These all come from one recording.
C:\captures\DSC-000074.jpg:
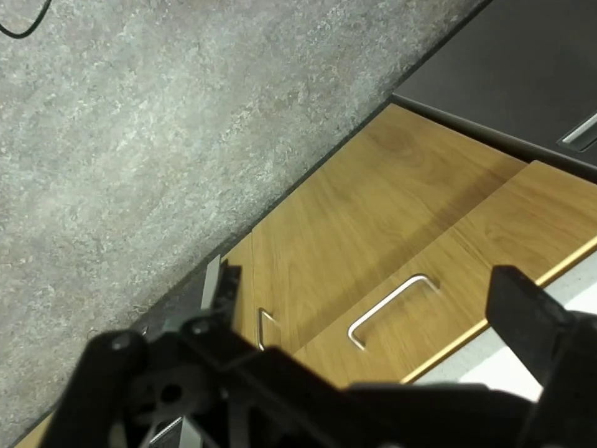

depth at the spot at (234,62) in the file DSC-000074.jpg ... 1098mm.
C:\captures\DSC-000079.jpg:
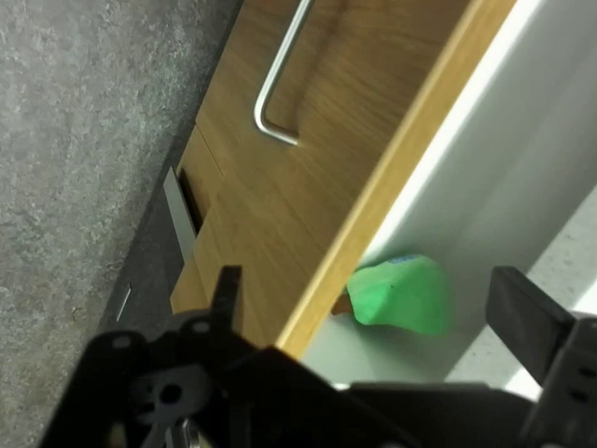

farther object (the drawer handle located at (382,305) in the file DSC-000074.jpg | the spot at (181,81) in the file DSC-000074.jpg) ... The spot at (181,81) in the file DSC-000074.jpg.
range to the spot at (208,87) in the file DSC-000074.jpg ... 1112mm.
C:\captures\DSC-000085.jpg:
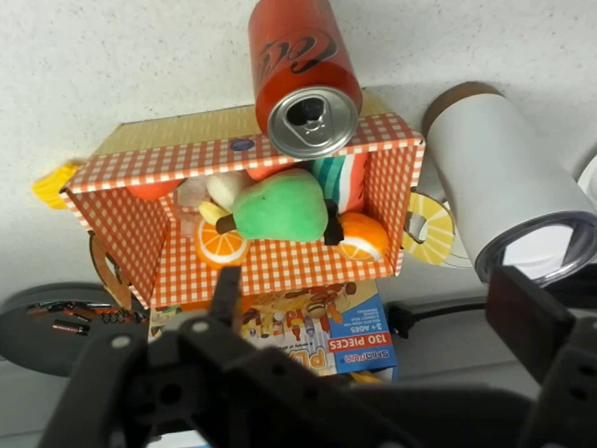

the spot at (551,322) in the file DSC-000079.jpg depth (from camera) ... 129mm.
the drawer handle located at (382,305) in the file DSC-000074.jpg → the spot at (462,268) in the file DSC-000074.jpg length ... 94mm.
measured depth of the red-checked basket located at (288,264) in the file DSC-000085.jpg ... 467mm.
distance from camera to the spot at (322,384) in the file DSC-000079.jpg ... 88mm.
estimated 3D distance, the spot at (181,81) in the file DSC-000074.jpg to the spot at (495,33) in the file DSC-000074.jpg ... 690mm.
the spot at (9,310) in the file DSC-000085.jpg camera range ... 575mm.
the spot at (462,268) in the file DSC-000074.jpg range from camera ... 483mm.
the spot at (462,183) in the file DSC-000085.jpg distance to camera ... 362mm.
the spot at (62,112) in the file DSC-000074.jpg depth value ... 1097mm.
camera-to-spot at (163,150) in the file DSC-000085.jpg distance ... 345mm.
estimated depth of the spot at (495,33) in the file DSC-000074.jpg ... 859mm.
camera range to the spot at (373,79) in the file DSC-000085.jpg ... 395mm.
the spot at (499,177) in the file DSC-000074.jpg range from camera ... 573mm.
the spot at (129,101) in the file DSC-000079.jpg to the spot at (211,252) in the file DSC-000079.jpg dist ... 738mm.
